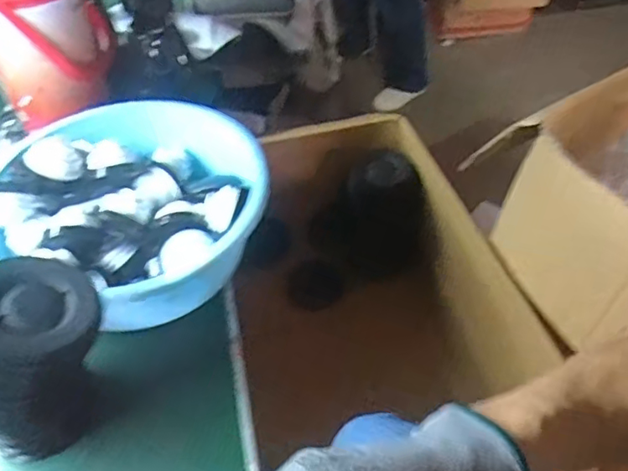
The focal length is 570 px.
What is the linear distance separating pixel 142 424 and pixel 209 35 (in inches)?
36.83

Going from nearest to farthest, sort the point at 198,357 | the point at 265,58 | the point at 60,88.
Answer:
the point at 198,357, the point at 60,88, the point at 265,58

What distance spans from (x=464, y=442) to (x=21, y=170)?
672 millimetres

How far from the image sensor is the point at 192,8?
1.401 meters

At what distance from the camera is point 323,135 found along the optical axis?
1.147 metres

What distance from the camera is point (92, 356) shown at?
2.123 ft

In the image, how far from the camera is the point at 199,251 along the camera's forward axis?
0.681 m

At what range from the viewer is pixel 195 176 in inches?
34.05

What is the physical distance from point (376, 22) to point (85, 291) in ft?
7.023

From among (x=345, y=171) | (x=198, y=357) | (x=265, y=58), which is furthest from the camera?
(x=265, y=58)

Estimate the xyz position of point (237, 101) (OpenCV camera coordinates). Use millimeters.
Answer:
(-258, -452, 1905)

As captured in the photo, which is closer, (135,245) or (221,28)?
(135,245)

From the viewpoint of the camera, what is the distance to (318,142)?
1.161 metres

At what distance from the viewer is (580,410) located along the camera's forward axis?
12.47 inches

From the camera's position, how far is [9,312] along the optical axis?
0.496m

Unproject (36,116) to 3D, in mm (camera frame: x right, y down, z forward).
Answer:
(-446, -192, 899)

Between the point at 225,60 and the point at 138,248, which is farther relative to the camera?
the point at 225,60

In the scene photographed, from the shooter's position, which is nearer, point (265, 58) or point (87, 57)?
point (87, 57)

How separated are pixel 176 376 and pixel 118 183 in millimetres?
275

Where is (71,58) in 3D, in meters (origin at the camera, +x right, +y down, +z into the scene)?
(-0.370, -0.271, 0.857)

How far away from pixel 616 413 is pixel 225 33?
1209mm

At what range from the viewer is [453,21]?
2.696 m

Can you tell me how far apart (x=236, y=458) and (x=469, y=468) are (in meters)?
0.445
